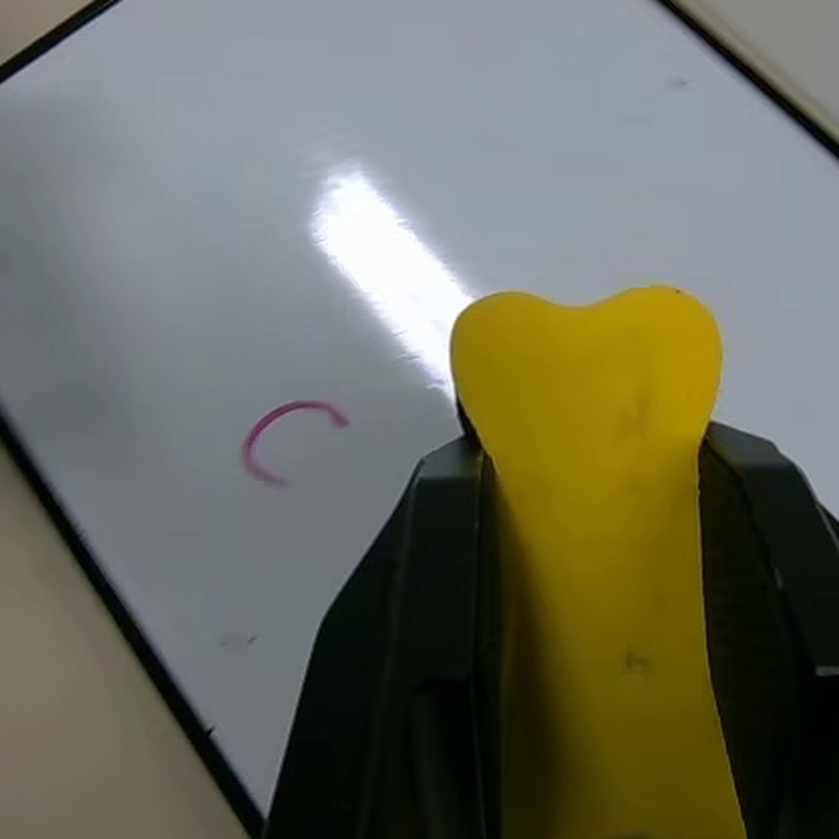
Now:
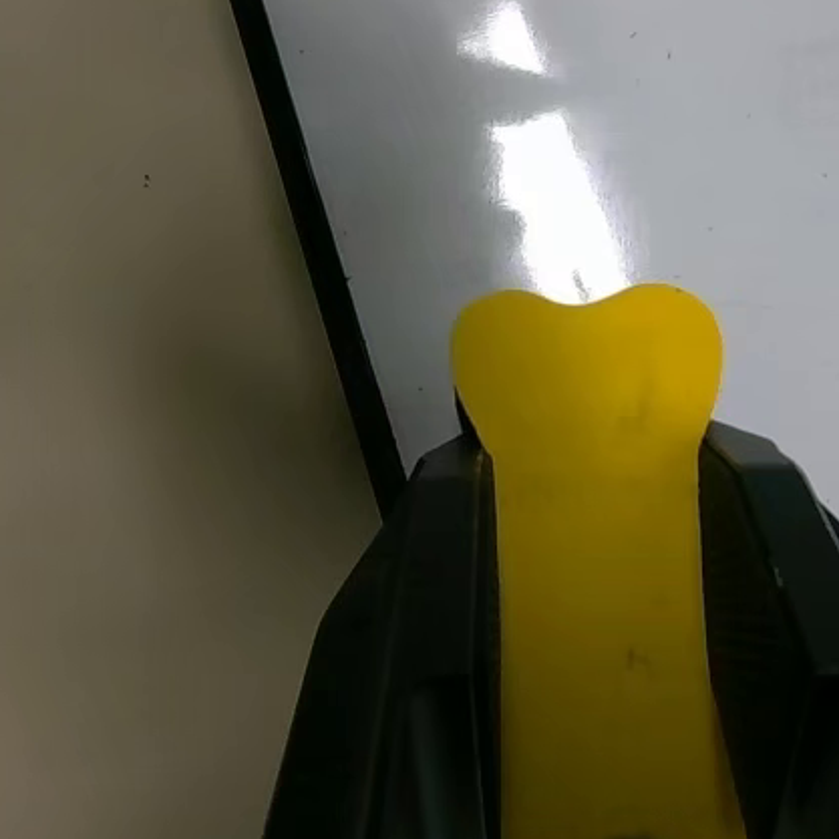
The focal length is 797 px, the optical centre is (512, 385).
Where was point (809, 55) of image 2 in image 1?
[213, 187]
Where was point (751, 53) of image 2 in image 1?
[179, 198]
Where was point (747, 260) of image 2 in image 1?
[202, 309]
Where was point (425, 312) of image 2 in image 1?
[25, 403]
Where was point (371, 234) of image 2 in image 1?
out of view
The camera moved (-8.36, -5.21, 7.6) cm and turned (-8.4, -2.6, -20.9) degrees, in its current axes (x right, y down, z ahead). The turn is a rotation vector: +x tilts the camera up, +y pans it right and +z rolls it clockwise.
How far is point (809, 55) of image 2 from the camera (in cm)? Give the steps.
In image 1: (213, 187)
Lens distortion: small
Corrected for the turn = (213, 187) rotated by (8.4, 2.6, 20.9) degrees = (352, -30)
Parallax in x = 352 - 809 = -457 px
Pixels from centre = 352 - 512 = -160 px
Depth = (focal length * move right - pixels from centre * move ahead) / parallax = (797 * (-8.36) - (-160) * 7.6) / (-457) = (-6662.92 - (-1216)) / (-457) = -5446.92 / (-457) = 11.9 cm
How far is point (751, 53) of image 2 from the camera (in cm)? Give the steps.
In image 1: (179, 198)
Lens distortion: small
Corrected for the turn = (179, 198) rotated by (8.4, 2.6, 20.9) degrees = (316, -31)
Parallax in x = 316 - 751 = -435 px
Pixels from centre = 316 - 512 = -196 px
Depth = (focal length * move right - pixels from centre * move ahead) / parallax = (797 * (-8.36) - (-196) * 7.6) / (-435) = (-6662.92 - (-1489.6)) / (-435) = -5173.32 / (-435) = 11.9 cm
